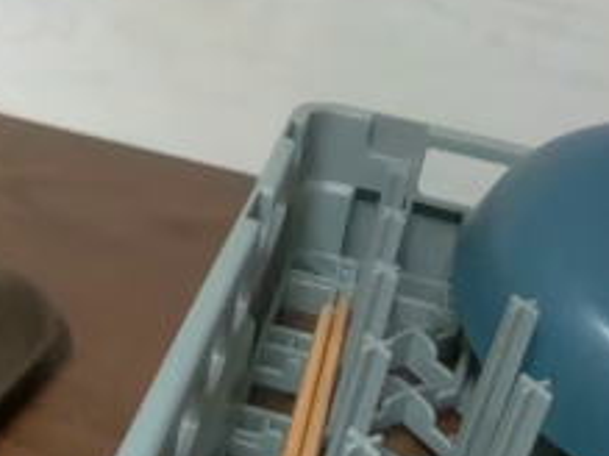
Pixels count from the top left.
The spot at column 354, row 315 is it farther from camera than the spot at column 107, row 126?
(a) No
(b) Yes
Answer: (a) No
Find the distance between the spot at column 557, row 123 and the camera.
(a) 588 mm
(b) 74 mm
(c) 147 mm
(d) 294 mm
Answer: (a) 588 mm
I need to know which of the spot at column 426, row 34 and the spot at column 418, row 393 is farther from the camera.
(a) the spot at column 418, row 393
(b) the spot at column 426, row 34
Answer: (b) the spot at column 426, row 34
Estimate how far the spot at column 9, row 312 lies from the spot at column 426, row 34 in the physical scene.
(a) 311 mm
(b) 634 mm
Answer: (a) 311 mm
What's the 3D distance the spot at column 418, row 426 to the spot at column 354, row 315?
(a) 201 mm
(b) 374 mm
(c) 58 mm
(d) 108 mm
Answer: (c) 58 mm
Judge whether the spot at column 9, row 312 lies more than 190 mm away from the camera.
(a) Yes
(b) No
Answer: (a) Yes
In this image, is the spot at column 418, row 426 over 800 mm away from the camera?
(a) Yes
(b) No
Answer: (b) No
